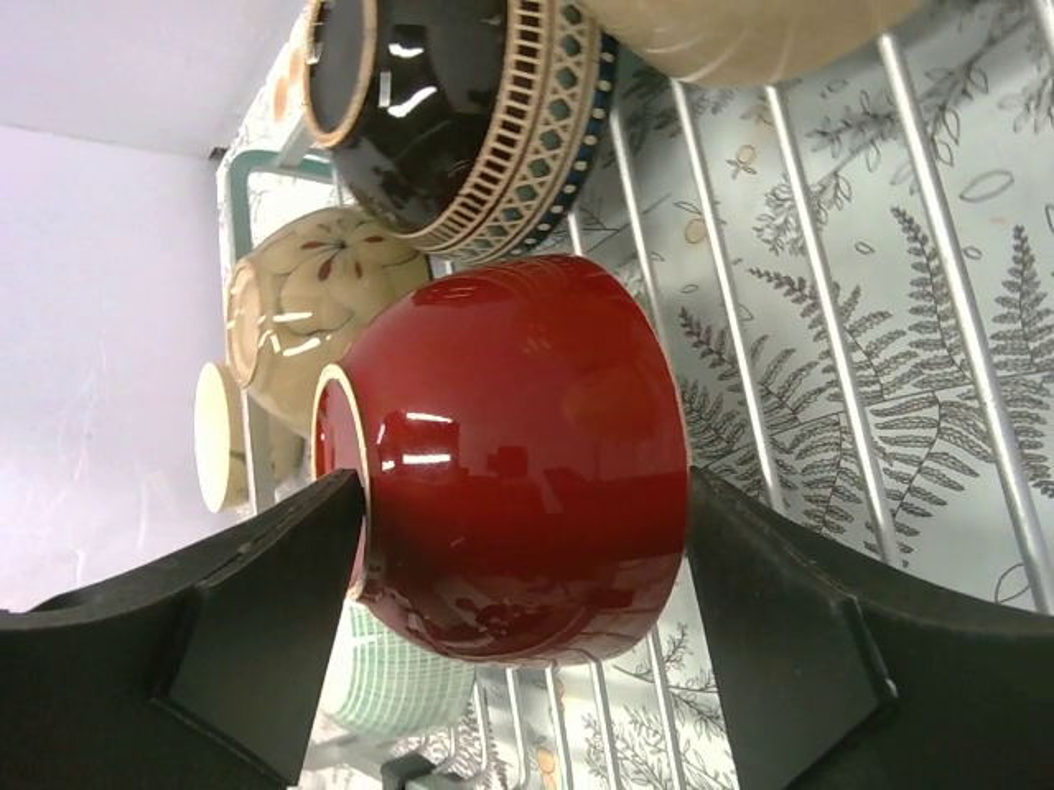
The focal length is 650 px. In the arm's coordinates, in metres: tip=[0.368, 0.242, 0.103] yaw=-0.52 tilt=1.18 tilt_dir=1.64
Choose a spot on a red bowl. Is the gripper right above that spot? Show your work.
Red bowl: pixel (511, 445)
Going straight down, the gripper lands at: (521, 485)
Error right in the image ≈ 0.013 m
Error up in the image ≈ 0.010 m
Image right, in the arm's axes = (cos(yaw), sin(yaw)) = (cos(-0.52), sin(-0.52)) = (0.868, -0.497)
Image up, in the arm's axes = (-sin(yaw), cos(yaw)) = (0.497, 0.868)
Move = error right × image right + error up × image up = 0.013 × (0.868, -0.497) + 0.010 × (0.497, 0.868) = (0.016, 0.002) m
Target = tip + move = (0.368, 0.242) + (0.016, 0.002) = (0.384, 0.244) m
Length of the move = √(0.016² + 0.002²) = 0.016 m
Lined up (within 0.02 m)? 0.016 < 0.02, so yes
